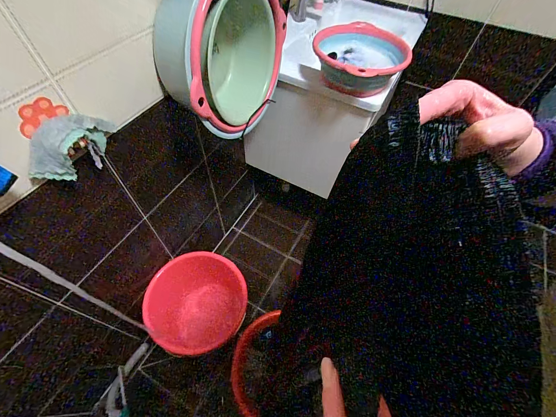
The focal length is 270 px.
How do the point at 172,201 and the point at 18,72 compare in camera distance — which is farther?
the point at 172,201

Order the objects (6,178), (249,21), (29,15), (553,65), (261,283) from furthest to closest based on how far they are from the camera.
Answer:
1. (261,283)
2. (553,65)
3. (249,21)
4. (29,15)
5. (6,178)

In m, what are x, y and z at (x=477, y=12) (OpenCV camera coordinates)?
(0.725, -0.713, 0.981)

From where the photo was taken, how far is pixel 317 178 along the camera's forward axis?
125.4 centimetres

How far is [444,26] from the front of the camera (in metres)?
1.031

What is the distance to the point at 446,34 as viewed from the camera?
1.055 meters

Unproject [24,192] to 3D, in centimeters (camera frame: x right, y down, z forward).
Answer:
(-47.8, -3.1, 51.0)

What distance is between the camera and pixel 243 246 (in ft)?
4.802

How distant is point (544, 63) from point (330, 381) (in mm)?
1392

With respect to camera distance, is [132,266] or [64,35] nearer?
[64,35]

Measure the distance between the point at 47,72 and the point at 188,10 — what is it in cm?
33.8

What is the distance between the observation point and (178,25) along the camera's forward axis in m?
0.653

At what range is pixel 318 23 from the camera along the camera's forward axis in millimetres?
1048

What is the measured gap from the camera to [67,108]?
51.7 cm

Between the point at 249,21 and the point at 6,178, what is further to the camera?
the point at 249,21

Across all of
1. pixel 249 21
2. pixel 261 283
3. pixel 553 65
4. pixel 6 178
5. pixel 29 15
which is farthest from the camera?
pixel 261 283

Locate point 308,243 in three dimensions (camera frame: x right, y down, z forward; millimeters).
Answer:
(163, 190, 1459)

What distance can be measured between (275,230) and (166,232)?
1.856 feet

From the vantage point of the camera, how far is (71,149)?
50.3 cm

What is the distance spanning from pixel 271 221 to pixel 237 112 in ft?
1.902

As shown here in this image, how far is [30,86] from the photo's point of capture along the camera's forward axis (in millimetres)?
462

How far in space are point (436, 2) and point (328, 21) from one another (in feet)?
1.285

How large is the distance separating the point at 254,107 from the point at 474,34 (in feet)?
3.000
